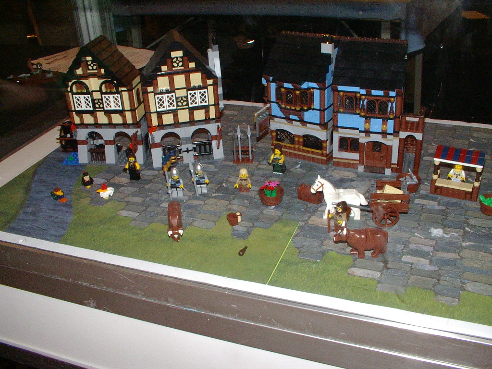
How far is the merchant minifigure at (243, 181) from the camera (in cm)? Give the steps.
Opposite edges: (242, 167), (242, 192)
True span ≈ 3.5 cm
Apparent span = 192 - 167 = 25 px
Focal length ≈ 540 px
Distance = focal length * true span / apparent span = 540 * 3.5 / 25 = 75.6 cm
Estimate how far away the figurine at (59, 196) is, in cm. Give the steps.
Opposite edges: (55, 188), (63, 202)
True span ≈ 2.6 cm
Apparent span = sqrt((63 - 55)^2 + (202 - 188)^2) = 16 px
Distance = focal length * true span / apparent span = 540 * 2.6 / 16 = 87.8 cm
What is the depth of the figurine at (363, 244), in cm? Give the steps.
Opposite edges: (333, 239), (388, 239)
True span ≈ 6.5 cm
Apparent span = 388 - 333 = 55 px
Distance = focal length * true span / apparent span = 540 * 6.5 / 55 = 63.8 cm
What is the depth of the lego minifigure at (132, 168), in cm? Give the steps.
Opposite edges: (131, 154), (132, 179)
True span ≈ 3.9 cm
Apparent span = sqrt((132 - 131)^2 + (179 - 154)^2) = 25 px
Distance = focal length * true span / apparent span = 540 * 3.9 / 25 = 84.2 cm
